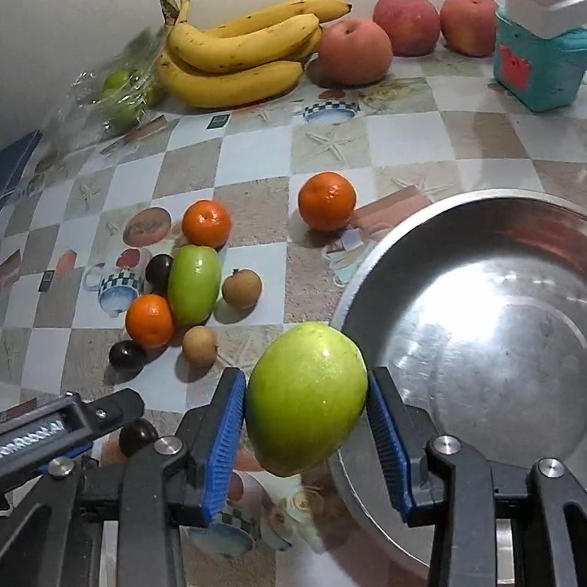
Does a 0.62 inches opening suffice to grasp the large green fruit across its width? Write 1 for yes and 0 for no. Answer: 0
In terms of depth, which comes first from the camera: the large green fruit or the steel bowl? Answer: large green fruit
